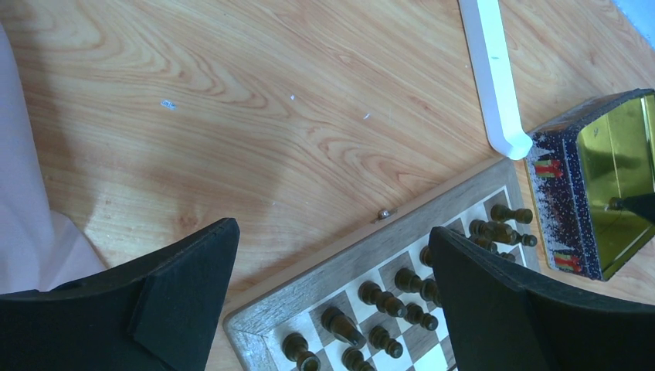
lateral correction for the dark pawn at <389, 305> ... Right
the board at <276, 311>/the pink cloth at <49, 256> closer to jaws ... The board
